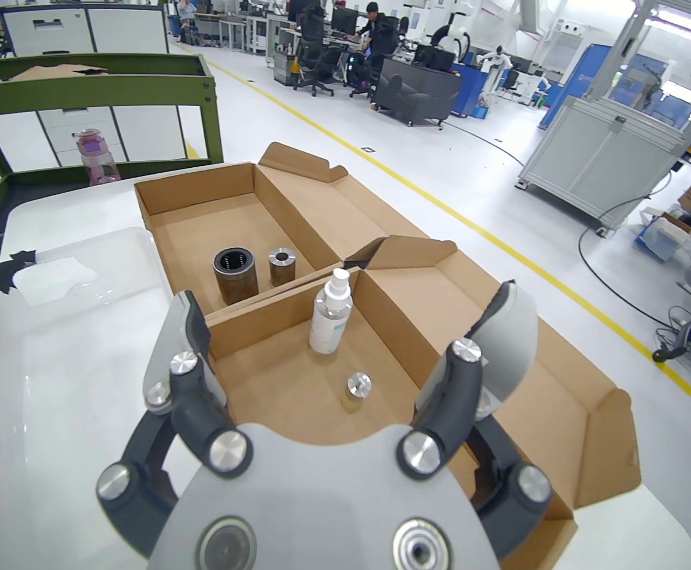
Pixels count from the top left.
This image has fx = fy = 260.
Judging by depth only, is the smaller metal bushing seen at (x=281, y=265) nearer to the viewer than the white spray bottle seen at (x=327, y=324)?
no
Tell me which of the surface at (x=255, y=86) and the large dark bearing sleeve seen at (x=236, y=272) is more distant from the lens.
the surface at (x=255, y=86)
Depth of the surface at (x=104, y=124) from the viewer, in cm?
about 147.4 centimeters
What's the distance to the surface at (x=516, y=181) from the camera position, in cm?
about 259.9 centimeters
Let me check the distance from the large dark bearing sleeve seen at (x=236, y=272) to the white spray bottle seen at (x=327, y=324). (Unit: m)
about 0.132 meters
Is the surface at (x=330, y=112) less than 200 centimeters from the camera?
no
